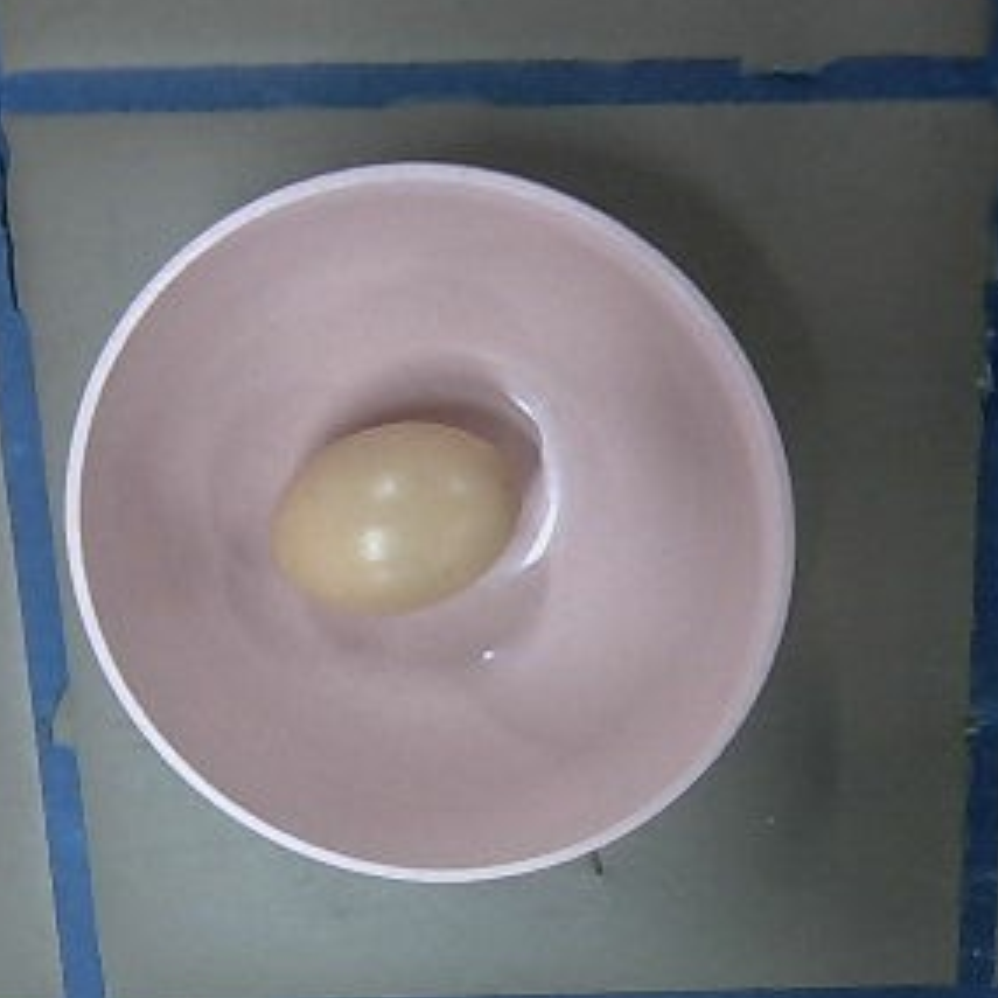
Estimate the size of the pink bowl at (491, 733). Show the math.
Real size ≈ 14.4 cm
Opposite edges: (68, 521), (789, 521)
Size in pixels = 789 − 68 = 721 px
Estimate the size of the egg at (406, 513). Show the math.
Real size ≈ 5.5 cm
Opposite edges: (274, 558), (513, 478)
Size in pixels = √((513 − 274)² + (558 − 478)²) = 252 px
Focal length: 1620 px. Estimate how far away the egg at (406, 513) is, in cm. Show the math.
Distance = focal length × real size / size in pixels = 1620 × 5.5 / 252 = 35.4 cm
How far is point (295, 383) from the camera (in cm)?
35.6
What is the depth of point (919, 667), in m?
0.396
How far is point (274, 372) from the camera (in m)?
0.352
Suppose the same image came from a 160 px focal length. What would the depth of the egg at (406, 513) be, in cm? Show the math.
Distance = focal length × real size / size in pixels = 160 × 5.5 / 252 = 3.5 cm
